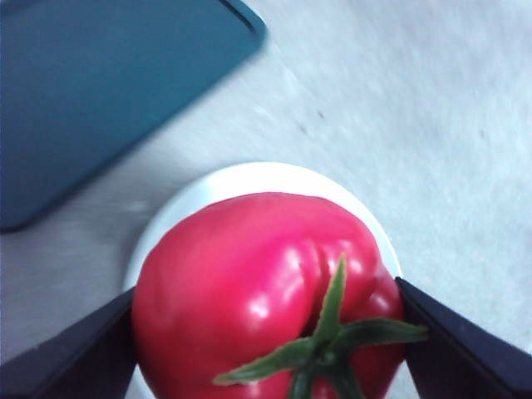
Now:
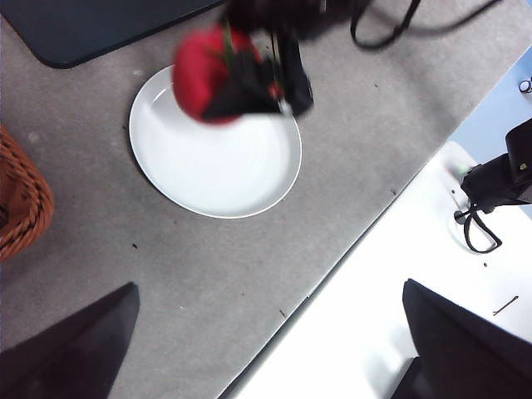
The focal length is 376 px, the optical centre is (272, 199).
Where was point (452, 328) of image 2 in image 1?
on the gripper
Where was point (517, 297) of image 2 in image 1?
out of view
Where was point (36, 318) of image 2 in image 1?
out of view
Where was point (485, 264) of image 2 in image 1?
out of view
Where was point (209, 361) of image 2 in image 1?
out of view
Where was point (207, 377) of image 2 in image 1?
out of view
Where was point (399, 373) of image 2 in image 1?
out of view
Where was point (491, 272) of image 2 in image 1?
out of view
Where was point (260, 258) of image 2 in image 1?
out of view
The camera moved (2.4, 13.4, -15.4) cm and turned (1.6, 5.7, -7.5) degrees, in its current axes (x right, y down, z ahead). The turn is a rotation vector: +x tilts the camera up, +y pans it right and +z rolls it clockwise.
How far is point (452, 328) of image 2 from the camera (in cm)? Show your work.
Match in image 1: it moves with the camera, so can't triangulate
Depth by eye ≈ 9.2 cm
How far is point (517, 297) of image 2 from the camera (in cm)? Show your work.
Match in image 1: out of view, so can't triangulate
Depth by eye ≈ 50.8 cm
